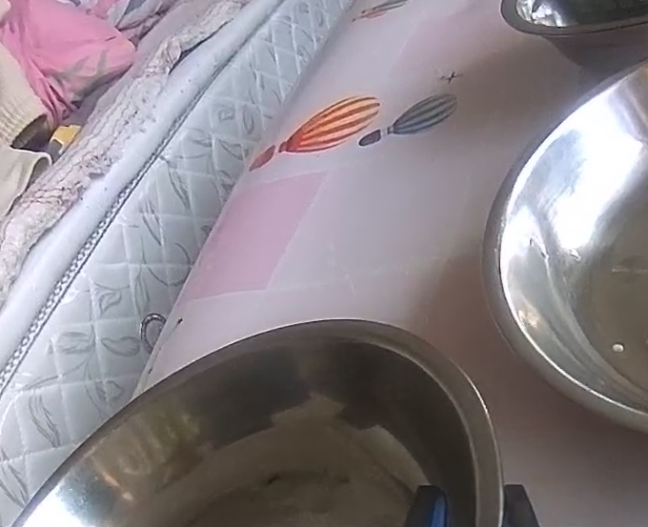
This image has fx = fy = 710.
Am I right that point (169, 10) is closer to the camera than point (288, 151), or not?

no

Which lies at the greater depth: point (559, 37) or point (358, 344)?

point (559, 37)

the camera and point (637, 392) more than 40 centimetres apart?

no

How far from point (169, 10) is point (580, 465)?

About 134.7 centimetres, straight-line.

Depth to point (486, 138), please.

Close to 34.7 centimetres.

